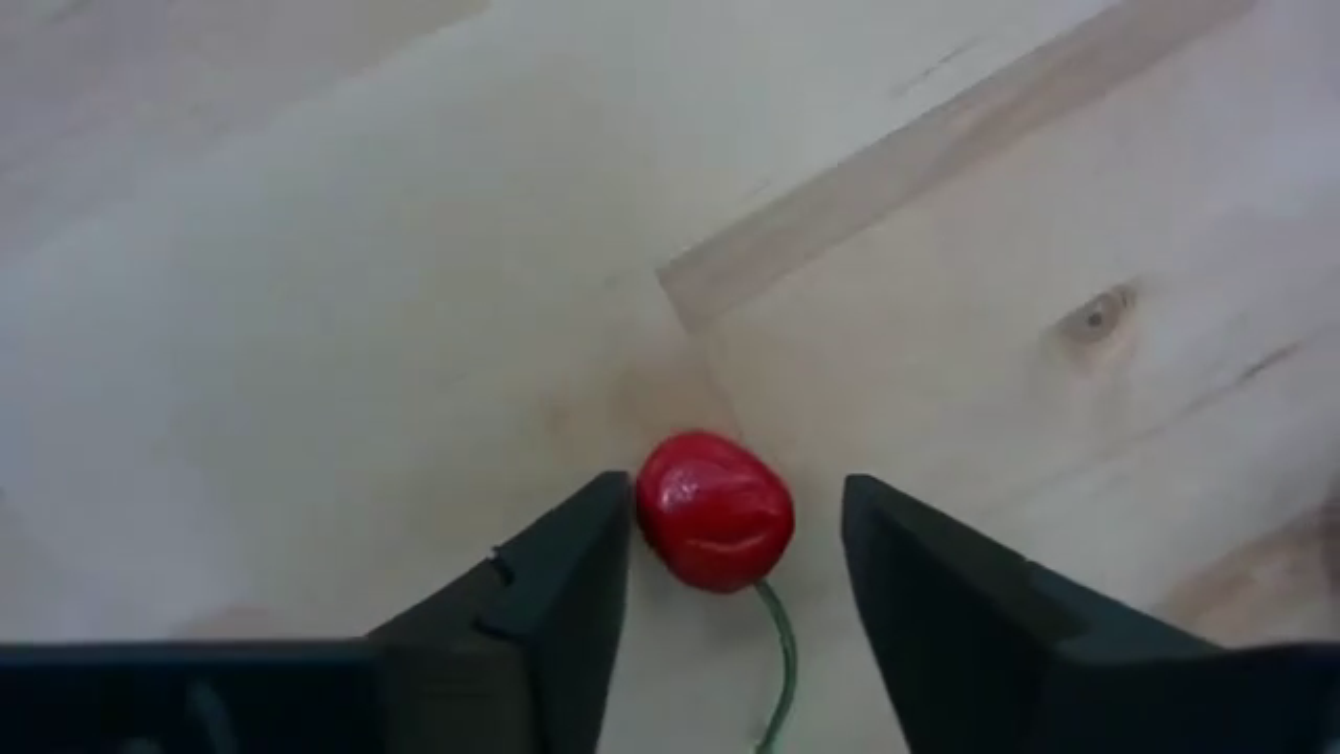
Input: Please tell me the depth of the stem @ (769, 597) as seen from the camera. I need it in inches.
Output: 4.7 in.
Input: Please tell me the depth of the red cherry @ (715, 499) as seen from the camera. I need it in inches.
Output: 3.8 in.
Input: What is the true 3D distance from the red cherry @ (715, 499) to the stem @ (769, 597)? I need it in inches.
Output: 1.3 in.
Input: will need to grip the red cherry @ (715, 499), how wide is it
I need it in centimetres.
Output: 2.4 cm.
